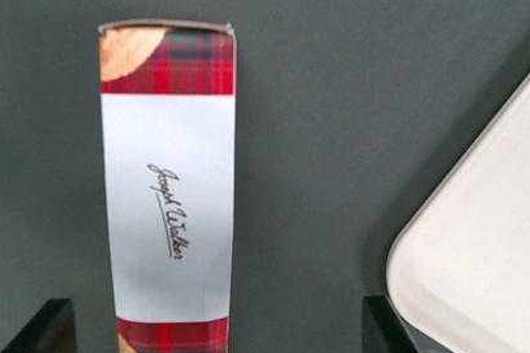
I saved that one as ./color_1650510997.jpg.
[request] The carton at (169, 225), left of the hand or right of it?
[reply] left
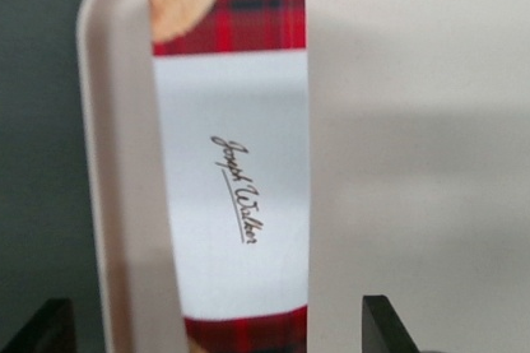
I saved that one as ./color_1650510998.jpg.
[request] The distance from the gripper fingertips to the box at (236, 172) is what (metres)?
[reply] 0.042 m
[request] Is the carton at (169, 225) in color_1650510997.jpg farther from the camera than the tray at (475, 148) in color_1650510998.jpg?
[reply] nope
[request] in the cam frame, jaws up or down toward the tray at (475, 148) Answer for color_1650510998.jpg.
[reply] up
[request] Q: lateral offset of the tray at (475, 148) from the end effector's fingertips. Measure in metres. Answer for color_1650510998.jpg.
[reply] 0.111 m right
